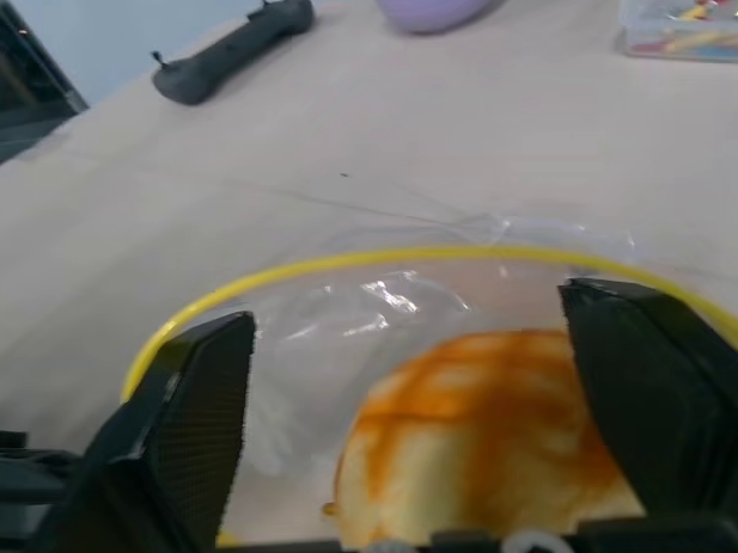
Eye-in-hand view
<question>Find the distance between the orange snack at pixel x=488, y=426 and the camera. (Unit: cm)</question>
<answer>11.3 cm</answer>
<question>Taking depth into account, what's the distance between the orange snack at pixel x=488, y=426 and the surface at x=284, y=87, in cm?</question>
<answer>40.5 cm</answer>
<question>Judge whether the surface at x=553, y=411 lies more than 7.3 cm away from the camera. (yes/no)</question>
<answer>Yes</answer>
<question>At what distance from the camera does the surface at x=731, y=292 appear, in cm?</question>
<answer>17.3 cm</answer>
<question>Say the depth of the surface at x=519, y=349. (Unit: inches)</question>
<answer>4.9 in</answer>
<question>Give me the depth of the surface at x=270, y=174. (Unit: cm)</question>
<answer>32.7 cm</answer>
